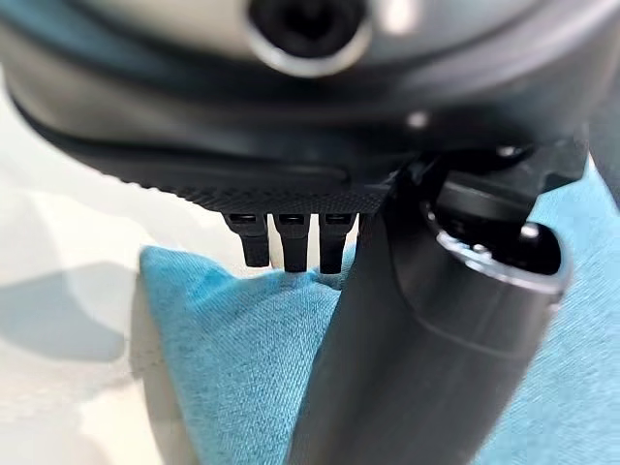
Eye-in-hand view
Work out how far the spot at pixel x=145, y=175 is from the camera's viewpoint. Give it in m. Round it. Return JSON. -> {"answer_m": 0.06}
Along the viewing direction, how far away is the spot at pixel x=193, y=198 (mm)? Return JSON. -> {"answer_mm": 81}
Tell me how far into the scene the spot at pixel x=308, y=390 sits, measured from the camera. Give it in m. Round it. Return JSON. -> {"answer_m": 0.10}
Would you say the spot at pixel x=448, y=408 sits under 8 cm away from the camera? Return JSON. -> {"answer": true}
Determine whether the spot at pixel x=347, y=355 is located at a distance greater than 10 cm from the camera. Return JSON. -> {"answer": false}
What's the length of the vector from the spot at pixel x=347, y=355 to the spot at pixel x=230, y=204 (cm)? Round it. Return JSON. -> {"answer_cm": 5}
